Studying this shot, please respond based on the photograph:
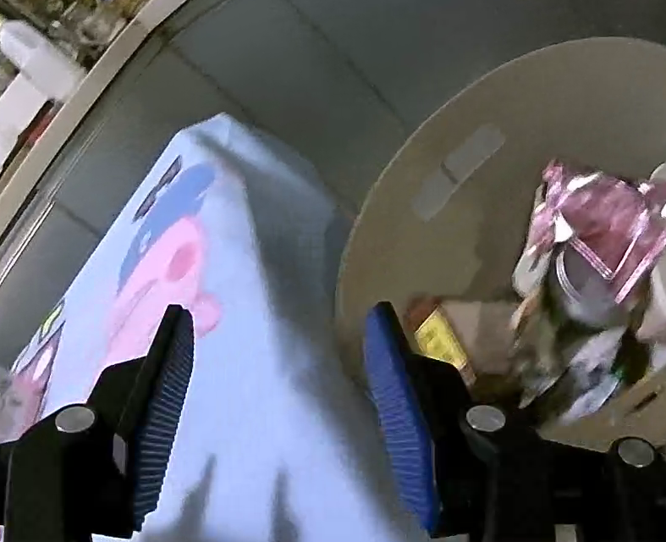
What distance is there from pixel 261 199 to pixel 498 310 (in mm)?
184

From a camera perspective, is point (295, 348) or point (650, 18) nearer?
point (295, 348)

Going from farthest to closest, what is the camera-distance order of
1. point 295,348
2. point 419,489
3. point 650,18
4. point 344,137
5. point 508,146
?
point 344,137, point 650,18, point 508,146, point 295,348, point 419,489

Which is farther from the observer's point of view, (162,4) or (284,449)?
(162,4)

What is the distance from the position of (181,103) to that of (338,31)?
0.431 m

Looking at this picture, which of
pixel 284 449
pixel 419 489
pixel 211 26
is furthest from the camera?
pixel 211 26

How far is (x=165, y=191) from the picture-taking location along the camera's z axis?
0.443 metres

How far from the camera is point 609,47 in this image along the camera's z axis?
223 millimetres

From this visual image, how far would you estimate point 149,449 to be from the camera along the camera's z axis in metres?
0.083

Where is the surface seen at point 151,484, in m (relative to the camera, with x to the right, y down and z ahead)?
(-0.030, 0.039, 0.082)

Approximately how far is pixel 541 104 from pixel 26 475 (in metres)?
0.299

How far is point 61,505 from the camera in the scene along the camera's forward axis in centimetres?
5.9

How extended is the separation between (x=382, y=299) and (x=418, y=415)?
21.1 centimetres

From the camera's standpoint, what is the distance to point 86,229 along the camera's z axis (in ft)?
2.837

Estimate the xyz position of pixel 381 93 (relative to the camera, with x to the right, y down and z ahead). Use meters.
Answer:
(0.072, -0.248, 0.706)

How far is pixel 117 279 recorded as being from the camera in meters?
0.429

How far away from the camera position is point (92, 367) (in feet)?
1.225

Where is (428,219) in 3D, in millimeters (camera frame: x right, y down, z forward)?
(59, -31, 319)

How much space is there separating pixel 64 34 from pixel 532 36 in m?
1.065

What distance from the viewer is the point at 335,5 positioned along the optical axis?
571 mm

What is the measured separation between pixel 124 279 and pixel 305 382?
267 millimetres

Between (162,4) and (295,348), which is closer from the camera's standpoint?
(295,348)

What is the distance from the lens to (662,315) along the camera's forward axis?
0.213m
